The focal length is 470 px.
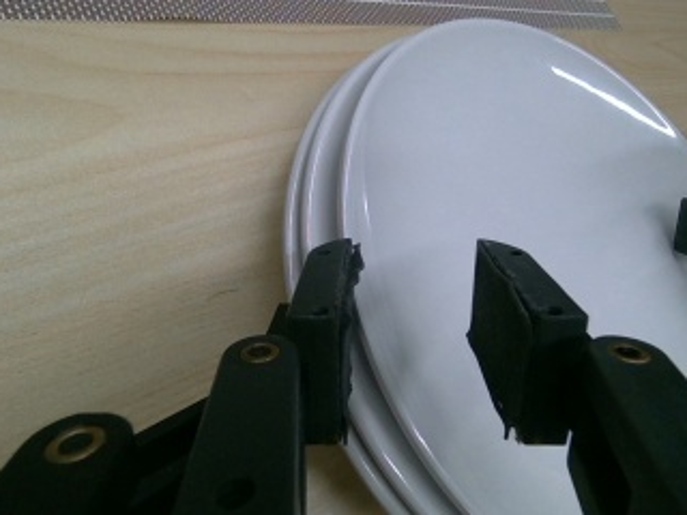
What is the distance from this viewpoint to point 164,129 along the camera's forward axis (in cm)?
14.0

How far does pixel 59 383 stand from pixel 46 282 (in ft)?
0.079

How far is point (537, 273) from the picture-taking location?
0.083 m

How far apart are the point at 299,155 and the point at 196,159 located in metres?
0.036

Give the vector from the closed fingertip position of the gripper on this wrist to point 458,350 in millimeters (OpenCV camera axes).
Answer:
(15, 19, 16)

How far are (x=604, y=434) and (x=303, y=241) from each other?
0.230 feet

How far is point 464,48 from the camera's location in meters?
0.169

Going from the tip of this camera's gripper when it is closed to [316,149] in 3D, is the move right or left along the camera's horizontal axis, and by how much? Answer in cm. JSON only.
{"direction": "left", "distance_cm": 2.4}

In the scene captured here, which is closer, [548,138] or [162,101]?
[162,101]

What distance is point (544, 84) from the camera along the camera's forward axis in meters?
0.187

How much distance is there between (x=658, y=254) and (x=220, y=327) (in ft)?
0.598

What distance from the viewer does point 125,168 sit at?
131mm

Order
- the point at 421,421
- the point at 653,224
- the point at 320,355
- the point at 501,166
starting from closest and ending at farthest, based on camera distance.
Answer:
the point at 320,355 → the point at 421,421 → the point at 501,166 → the point at 653,224

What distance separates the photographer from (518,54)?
0.595ft

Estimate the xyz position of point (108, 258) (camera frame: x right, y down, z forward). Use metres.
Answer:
(-0.059, 0.000, 0.121)

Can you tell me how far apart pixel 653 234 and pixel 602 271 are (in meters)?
0.039

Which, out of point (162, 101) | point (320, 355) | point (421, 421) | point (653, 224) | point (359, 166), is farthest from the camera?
point (653, 224)

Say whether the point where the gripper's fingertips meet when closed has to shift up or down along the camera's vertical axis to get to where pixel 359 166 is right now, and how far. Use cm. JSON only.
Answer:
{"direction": "up", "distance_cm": 3.1}

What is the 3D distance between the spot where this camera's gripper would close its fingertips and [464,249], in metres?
0.049

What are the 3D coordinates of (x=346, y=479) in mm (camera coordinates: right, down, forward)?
(1, 59, 123)

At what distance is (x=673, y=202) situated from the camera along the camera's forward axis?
203 millimetres

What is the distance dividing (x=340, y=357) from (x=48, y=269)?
0.263ft

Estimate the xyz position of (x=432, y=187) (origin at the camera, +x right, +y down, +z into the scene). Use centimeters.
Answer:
(2.9, -2.3, 15.2)

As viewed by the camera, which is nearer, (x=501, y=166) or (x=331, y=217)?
(x=331, y=217)

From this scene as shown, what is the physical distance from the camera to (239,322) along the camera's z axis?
128 mm

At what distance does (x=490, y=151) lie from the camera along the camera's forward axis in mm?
172

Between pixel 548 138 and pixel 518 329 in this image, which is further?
pixel 548 138
